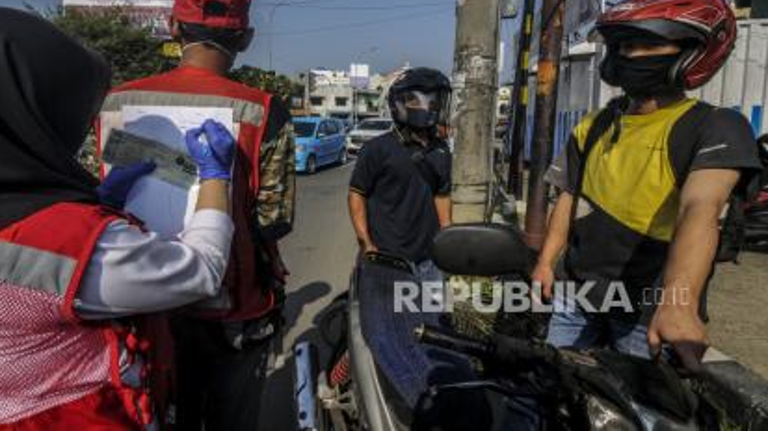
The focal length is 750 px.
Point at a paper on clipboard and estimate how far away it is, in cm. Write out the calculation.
Pixel: (170, 158)
Opposite edges: (158, 233), (164, 106)
Size in the image = √((164 - 158)² + (233 - 106)²) = 127 px
Real size ≈ 29.0 cm
Depth = focal length × real size / size in the image = 750 × 29.0 / 127 = 171.3 cm
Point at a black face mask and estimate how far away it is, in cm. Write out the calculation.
Pixel: (640, 73)
Opposite edges: (601, 71), (668, 75)
Size in the image = √((668 - 601)² + (75 - 71)²) = 67 px
Real size ≈ 17.2 cm
Depth = focal length × real size / size in the image = 750 × 17.2 / 67 = 192.5 cm
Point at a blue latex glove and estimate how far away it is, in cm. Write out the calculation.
Pixel: (211, 151)
Opposite edges: (205, 121), (220, 179)
Size in the image = √((220 - 205)² + (179 - 121)²) = 60 px
Real size ≈ 12.7 cm
Depth = focal length × real size / size in the image = 750 × 12.7 / 60 = 158.8 cm
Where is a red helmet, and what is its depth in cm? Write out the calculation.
Pixel: (677, 26)
Opposite edges: (610, 8), (733, 45)
Size in the image = √((733 - 610)² + (45 - 8)²) = 128 px
Real size ≈ 31.4 cm
Depth = focal length × real size / size in the image = 750 × 31.4 / 128 = 184.0 cm
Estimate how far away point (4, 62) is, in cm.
121.4
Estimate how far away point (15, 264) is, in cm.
121.3
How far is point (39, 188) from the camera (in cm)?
124.6
